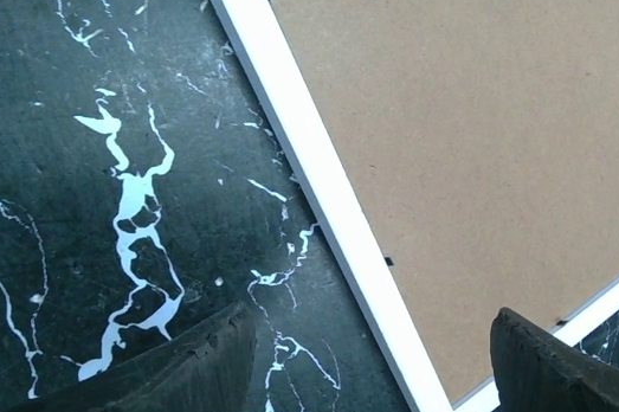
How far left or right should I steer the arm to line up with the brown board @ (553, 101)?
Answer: 8.7 centimetres right
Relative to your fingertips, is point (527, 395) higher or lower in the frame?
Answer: lower
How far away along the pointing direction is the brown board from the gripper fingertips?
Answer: 13.4 centimetres
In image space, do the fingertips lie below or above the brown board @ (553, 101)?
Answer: below
